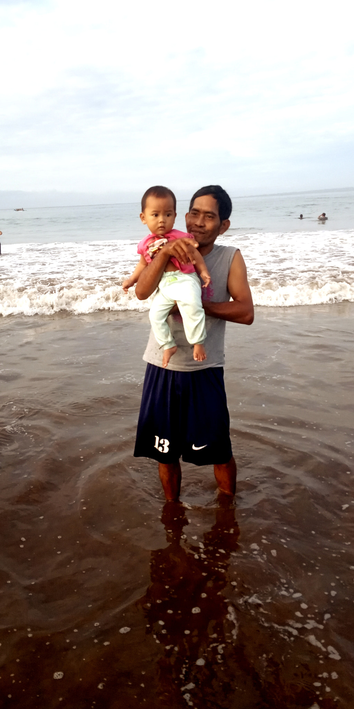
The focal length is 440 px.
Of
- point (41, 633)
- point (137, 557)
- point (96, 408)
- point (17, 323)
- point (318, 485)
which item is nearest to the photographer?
point (41, 633)

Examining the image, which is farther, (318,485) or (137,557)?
(318,485)

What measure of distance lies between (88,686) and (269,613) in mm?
914

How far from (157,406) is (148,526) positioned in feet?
2.65

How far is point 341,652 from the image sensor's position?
2.02m

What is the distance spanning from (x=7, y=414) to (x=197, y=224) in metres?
2.93

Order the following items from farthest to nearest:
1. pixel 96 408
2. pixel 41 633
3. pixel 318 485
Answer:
pixel 96 408 > pixel 318 485 > pixel 41 633

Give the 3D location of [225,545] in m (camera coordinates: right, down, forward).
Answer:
(0.30, 1.18, 2.74)

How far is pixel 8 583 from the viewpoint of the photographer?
2.46 metres

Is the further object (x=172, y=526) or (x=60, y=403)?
(x=60, y=403)

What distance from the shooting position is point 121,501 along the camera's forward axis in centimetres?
317

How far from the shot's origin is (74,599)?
2340mm

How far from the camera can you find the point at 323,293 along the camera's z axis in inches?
360

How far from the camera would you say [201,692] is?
6.18 ft

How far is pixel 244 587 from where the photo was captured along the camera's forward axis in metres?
2.41

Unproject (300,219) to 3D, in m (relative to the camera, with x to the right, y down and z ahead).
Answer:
(9.51, -10.42, 34.22)

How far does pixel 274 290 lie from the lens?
32.0 ft

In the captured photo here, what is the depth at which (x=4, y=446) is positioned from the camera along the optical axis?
3861mm

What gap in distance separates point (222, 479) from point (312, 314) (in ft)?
18.0

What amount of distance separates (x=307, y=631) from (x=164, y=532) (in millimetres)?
1032

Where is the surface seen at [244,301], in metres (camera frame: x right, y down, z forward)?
(0.40, -0.32, 2.66)

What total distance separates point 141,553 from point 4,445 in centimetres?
182

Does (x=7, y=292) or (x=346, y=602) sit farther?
(x=7, y=292)
